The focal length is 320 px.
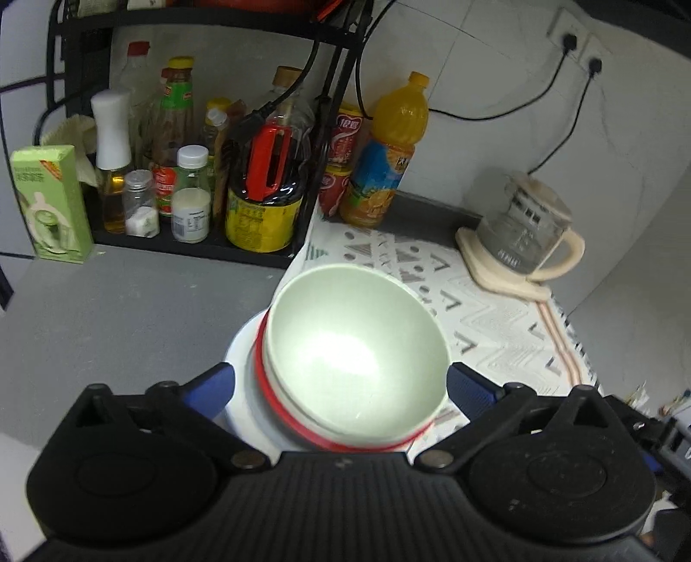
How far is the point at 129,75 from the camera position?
1.017 ft

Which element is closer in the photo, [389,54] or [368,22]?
[368,22]

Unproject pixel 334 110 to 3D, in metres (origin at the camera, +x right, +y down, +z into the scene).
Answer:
(-0.008, -0.200, 0.325)

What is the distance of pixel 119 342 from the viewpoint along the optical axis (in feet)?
0.981

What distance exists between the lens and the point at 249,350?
29.9 cm

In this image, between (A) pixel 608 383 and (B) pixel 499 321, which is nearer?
(B) pixel 499 321

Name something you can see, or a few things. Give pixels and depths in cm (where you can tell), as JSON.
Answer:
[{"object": "orange juice bottle", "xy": [384, 160], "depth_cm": 46.3}, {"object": "red handle", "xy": [258, 173], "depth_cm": 33.9}, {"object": "green cardboard box", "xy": [49, 203]}, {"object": "white plate", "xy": [239, 346], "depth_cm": 29.6}, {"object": "red-rimmed plate", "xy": [259, 367], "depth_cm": 22.4}, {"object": "pale green bowl", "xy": [356, 346], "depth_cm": 29.4}]

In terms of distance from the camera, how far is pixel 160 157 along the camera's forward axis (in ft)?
1.156

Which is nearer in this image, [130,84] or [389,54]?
[130,84]

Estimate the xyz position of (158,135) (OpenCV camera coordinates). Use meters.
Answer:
(-0.235, -0.196, 0.333)

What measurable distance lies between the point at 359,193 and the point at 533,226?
0.304m

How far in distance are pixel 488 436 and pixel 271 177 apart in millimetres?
358

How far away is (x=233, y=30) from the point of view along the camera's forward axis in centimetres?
34.0

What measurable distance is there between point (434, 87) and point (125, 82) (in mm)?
490

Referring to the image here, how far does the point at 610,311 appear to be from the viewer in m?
0.889

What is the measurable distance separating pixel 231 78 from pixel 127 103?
18.1 centimetres

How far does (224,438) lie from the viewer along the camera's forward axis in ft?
0.219

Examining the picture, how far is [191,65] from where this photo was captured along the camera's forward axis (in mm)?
287
